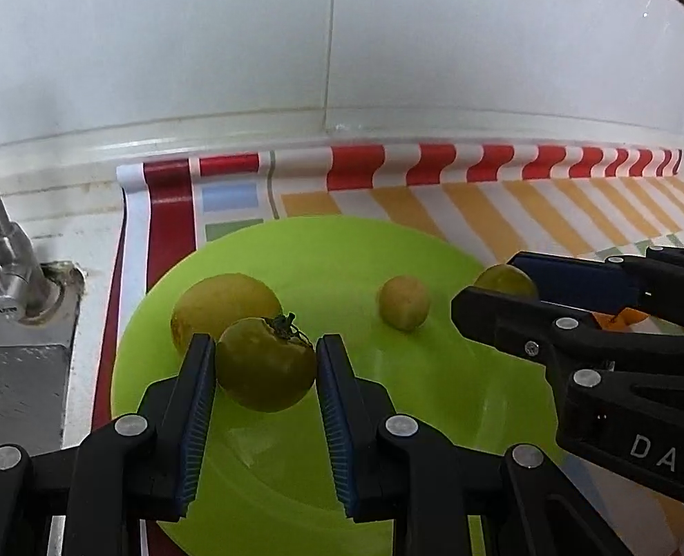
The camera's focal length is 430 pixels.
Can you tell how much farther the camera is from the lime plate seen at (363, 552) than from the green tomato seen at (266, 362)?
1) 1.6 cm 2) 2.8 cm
2) 2.8 cm
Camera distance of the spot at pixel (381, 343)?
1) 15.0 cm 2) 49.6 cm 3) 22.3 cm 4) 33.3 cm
3) 22.3 cm
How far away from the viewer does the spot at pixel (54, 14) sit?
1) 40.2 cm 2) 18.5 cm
2) 18.5 cm
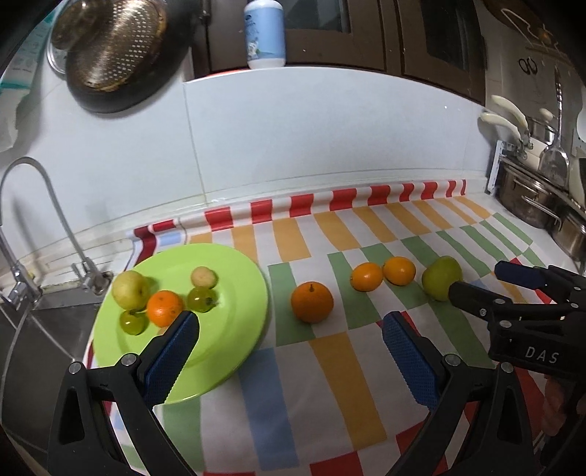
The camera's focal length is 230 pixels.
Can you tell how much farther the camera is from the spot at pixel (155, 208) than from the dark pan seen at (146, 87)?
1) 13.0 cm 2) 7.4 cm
1) 13.0 cm
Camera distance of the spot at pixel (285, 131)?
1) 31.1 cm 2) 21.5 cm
1) 31.1 cm
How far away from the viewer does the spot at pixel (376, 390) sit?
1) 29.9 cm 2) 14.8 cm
2) 14.8 cm
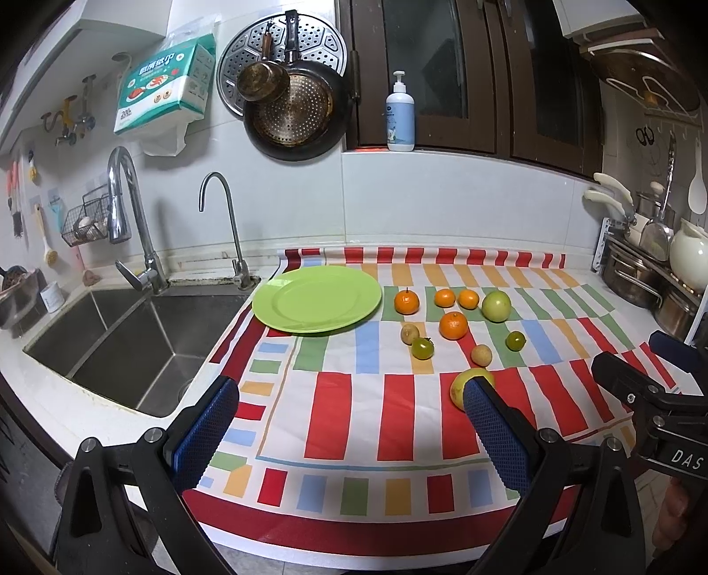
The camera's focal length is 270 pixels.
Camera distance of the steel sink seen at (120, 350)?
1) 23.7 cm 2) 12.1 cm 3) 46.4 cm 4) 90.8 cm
3) 46.4 cm
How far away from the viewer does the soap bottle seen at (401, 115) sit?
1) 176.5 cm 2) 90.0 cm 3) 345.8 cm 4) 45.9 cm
4) 45.9 cm
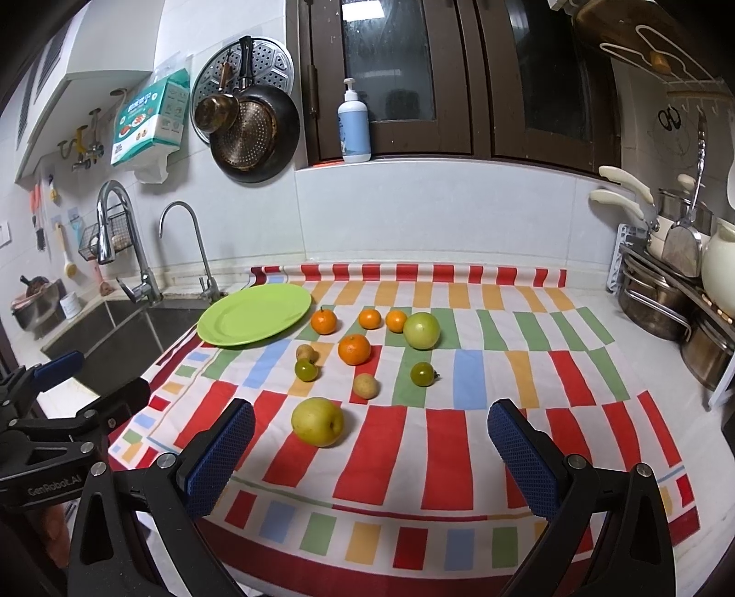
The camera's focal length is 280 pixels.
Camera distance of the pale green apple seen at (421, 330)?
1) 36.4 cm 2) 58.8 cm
1) 36.4 cm
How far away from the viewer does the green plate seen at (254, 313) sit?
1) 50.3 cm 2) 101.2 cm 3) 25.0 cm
1) 50.3 cm
